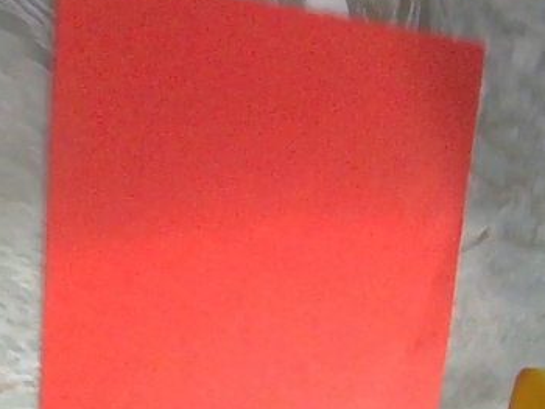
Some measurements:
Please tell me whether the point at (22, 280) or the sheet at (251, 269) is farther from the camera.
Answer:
the sheet at (251, 269)
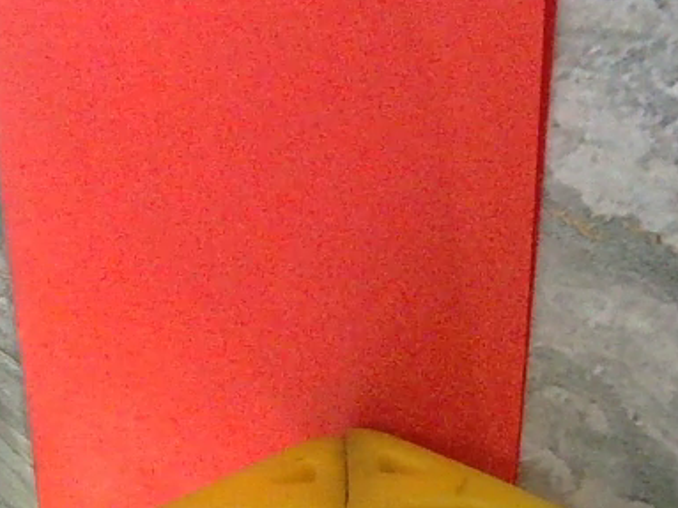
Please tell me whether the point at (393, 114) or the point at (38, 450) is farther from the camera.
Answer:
the point at (38, 450)
